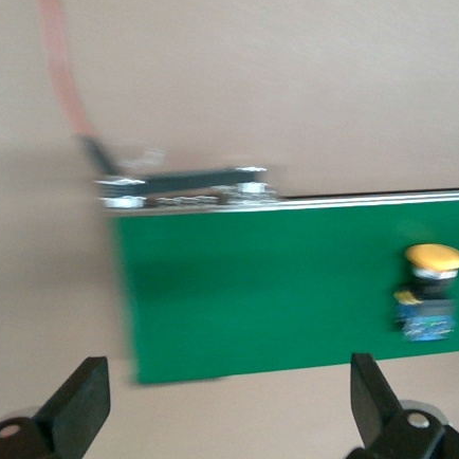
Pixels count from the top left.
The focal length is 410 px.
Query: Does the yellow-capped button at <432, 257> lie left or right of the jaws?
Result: Right
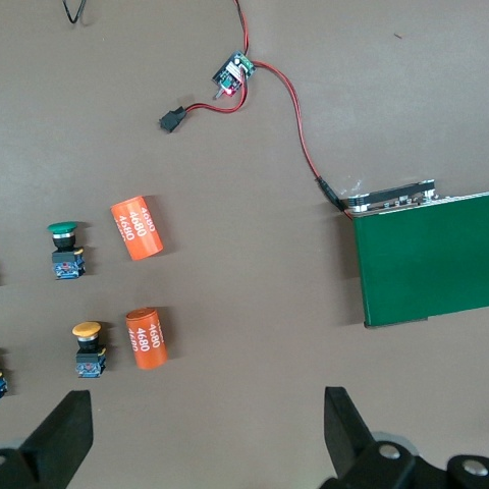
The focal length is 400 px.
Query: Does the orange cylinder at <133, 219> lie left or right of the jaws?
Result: Left
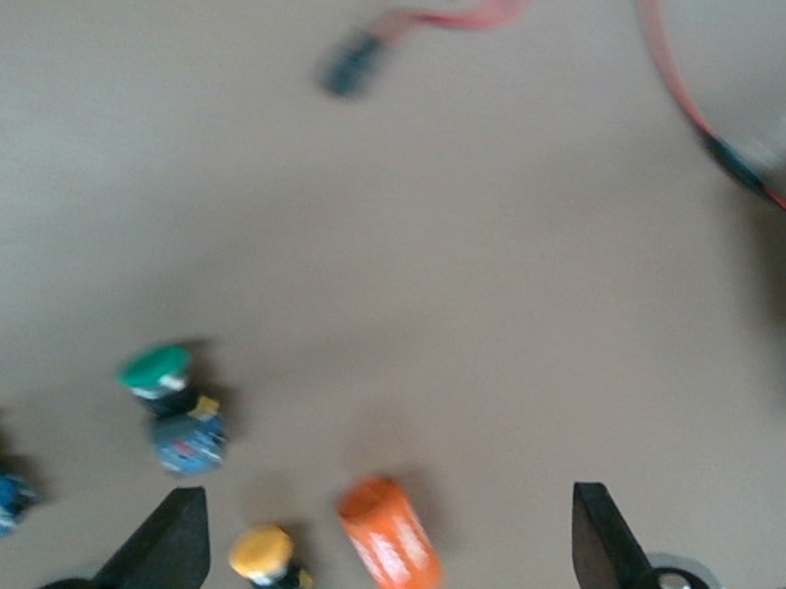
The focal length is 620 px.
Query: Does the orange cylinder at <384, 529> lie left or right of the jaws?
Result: Left
